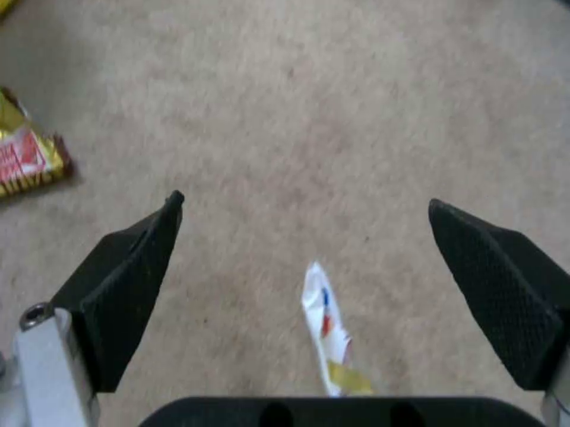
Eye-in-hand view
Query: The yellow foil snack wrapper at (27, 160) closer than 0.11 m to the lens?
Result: no
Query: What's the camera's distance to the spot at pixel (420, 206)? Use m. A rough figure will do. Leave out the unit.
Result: 0.28
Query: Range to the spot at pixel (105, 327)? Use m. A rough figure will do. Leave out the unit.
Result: 0.07
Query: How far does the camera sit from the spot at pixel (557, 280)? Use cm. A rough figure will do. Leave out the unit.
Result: 7
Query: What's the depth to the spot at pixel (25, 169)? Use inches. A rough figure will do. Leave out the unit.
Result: 9
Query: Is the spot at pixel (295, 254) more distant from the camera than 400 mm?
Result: no
